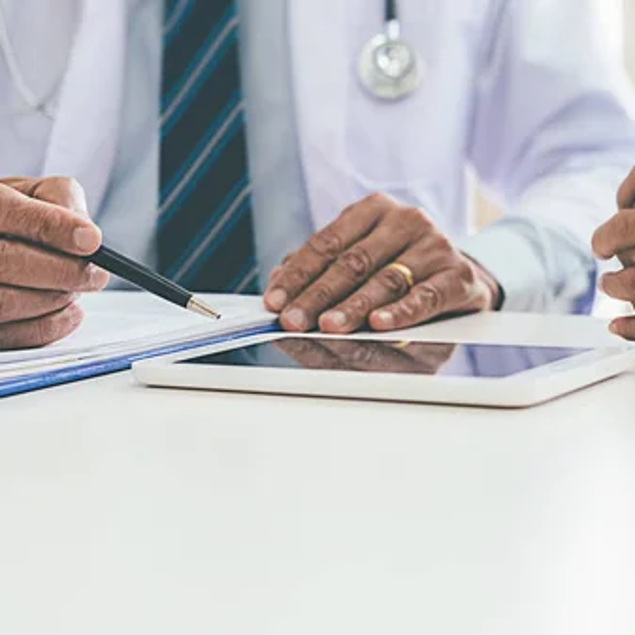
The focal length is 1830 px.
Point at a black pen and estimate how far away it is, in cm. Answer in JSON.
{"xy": [151, 281], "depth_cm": 86.8}
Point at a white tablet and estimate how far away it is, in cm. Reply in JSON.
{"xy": [387, 368], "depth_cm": 78.5}
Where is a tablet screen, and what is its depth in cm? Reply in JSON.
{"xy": [392, 357], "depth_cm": 81.7}
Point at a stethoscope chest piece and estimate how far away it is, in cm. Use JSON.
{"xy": [390, 66], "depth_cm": 133.3}
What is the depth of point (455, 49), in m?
1.364
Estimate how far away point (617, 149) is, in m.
1.336
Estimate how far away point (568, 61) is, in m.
1.358
